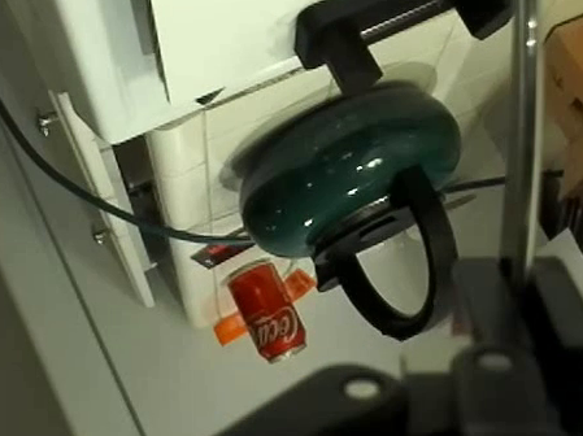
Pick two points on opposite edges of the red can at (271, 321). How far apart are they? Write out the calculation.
Real size ≈ 12.8 cm
Opposite edges: (246, 267), (288, 356)
Apparent size = √((288 − 246)² + (356 − 267)²) = 98 px
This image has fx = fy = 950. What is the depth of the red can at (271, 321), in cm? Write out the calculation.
Depth = focal length × real size ÷ apparent size = 950 × 12.8 ÷ 98 = 124.1 cm
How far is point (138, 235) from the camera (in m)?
1.132
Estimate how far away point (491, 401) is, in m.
0.118
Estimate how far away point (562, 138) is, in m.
1.028
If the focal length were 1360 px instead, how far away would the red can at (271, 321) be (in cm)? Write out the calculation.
Depth = focal length × real size ÷ apparent size = 1360 × 12.8 ÷ 98 = 177.6 cm
